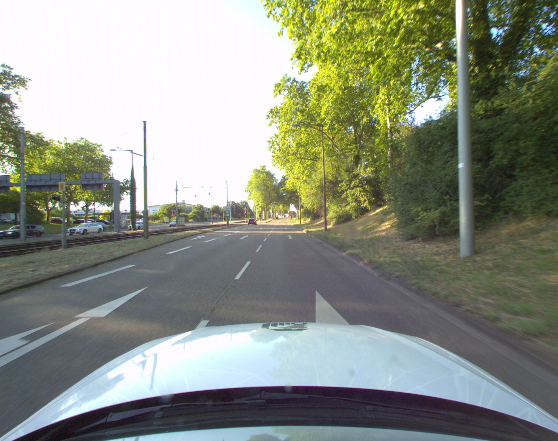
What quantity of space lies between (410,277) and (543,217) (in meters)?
4.94

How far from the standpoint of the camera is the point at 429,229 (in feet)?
37.0

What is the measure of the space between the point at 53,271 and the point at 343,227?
20664 mm

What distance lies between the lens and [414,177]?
1237 cm

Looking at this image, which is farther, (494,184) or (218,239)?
(218,239)

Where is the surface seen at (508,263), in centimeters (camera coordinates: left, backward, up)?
(-522, -633, -96)

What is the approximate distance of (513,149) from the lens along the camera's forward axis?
8864mm

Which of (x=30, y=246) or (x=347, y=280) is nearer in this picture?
(x=347, y=280)

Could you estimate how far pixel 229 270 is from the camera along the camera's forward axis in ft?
28.0

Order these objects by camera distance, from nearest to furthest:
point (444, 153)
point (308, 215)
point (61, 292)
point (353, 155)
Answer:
point (61, 292)
point (444, 153)
point (353, 155)
point (308, 215)

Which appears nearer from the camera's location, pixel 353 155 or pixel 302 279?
pixel 302 279

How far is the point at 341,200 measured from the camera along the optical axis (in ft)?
99.8

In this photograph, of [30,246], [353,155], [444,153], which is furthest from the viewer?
[353,155]

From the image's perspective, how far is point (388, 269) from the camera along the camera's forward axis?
23.9ft

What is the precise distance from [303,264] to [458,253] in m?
4.64

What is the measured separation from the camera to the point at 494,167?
9633 millimetres

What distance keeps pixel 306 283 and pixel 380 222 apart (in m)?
14.4

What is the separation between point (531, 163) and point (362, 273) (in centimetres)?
632

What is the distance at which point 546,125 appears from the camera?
8.97m

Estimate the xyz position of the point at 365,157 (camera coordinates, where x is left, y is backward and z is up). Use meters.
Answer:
(-8.38, -26.84, 6.04)

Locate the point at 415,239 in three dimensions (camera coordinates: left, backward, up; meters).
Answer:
(-5.56, -11.32, -0.74)

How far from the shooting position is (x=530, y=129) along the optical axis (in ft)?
27.8

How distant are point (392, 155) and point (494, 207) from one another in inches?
348
